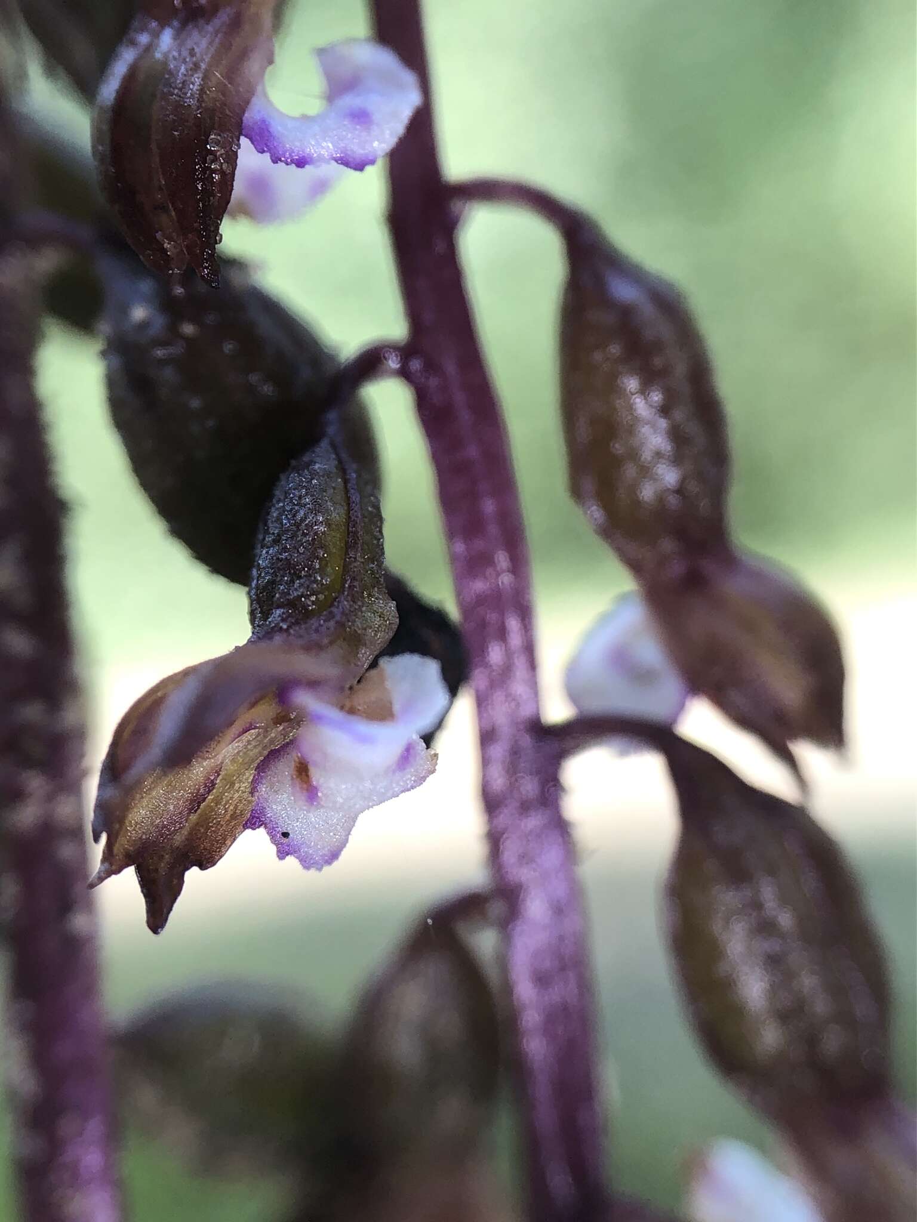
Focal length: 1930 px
**How far does the swollen seed capsule at <773, 945> lie from the point of view of this shot? Report lengths in cm. Roughly is fine.**
Seen from the camera, the swollen seed capsule at <773, 945> lies at a depth of 5 cm.

**how far between the purple-spotted lip at <345, 113> and the swollen seed capsule at <773, 945>
Report lengths in cm. Roughly is fine.**
The Euclidean distance from the purple-spotted lip at <345, 113> to the swollen seed capsule at <773, 945> measures 2 cm.

**If you measured straight from the surface at <13, 625> to the surface at <744, 630> with a ruler, what would you get? Report lengths in cm. Roughly is fine.**
The estimated distance from the surface at <744, 630> to the surface at <13, 625> is 2 cm.

**what is distance of the purple-spotted lip at <345, 113> to the camera
Report lengths in cm. Roughly is fine.**
Seen from the camera, the purple-spotted lip at <345, 113> lies at a depth of 4 cm.

**How far is it from the surface at <33, 389> over to the white orchid lip at <350, 759>? Report lengths in cm. Roughly is fine.**
The 3D distance between the surface at <33, 389> and the white orchid lip at <350, 759> comes to 2 cm.

**Estimate how far from the lens the white orchid lip at <350, 759> is. Report lengths in cm. Roughly is fine.**
The camera sees the white orchid lip at <350, 759> at a depth of 4 cm.

